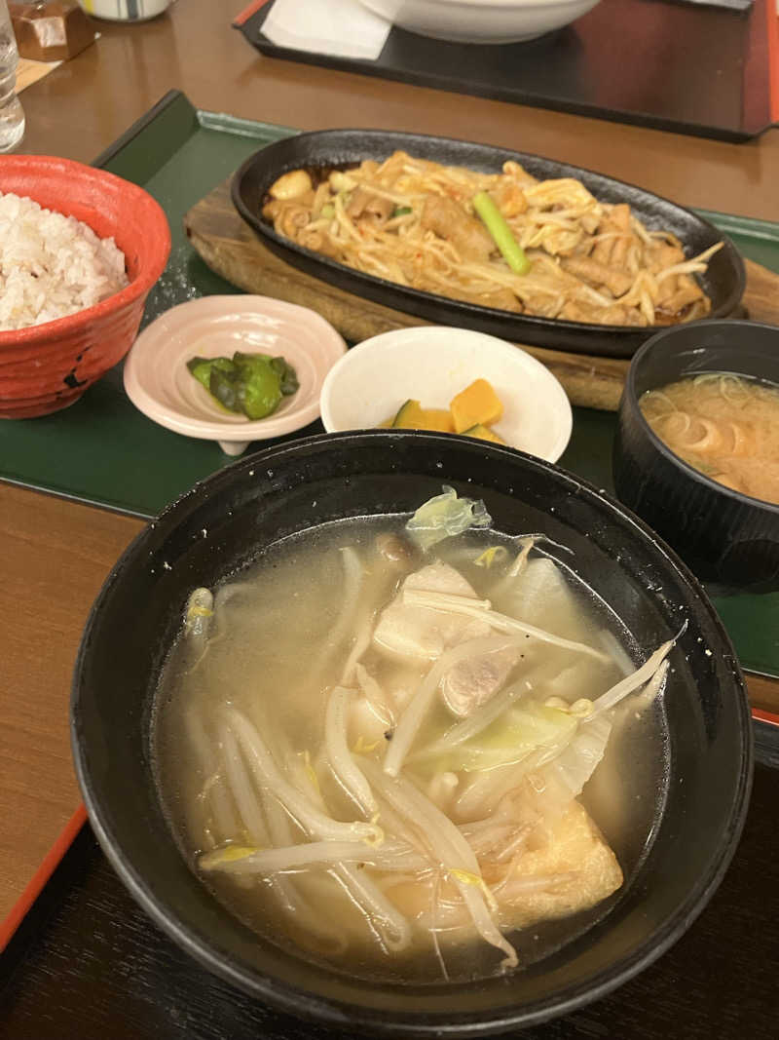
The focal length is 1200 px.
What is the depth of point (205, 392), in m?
0.446
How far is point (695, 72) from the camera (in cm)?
68.3
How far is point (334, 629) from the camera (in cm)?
35.0
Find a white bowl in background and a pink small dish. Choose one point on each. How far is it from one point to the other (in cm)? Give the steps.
White bowl in background: at (442, 379), depth ≈ 44.2 cm
Pink small dish: at (222, 339), depth ≈ 46.3 cm
Offset across the image ≈ 8.6 cm
Depth offset = 46.3 - 44.2 = 2.1 cm
Distance = √(offset across the image² + depth offset²) = √(8.6² + 2.1²) = 8.9 cm
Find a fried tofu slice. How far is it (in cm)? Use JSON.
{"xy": [559, 872], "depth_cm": 29.9}
